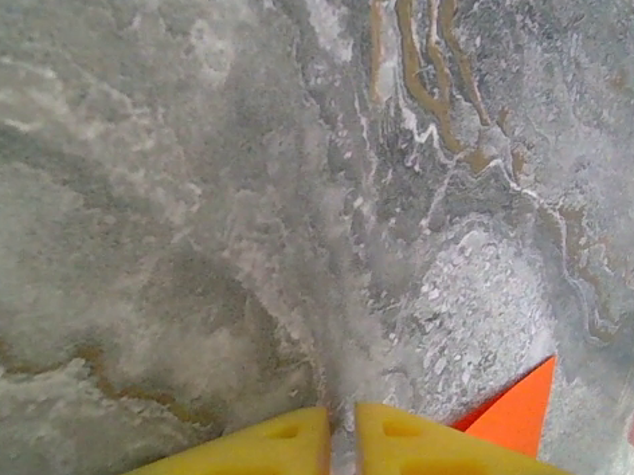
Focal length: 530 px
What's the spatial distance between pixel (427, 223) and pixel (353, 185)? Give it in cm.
About 2.2 centimetres

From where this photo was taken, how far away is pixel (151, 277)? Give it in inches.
About 2.5 inches

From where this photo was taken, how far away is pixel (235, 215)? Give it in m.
About 0.070 metres

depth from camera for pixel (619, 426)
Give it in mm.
About 226 millimetres

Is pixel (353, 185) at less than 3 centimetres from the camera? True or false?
False

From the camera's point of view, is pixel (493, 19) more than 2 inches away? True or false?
True

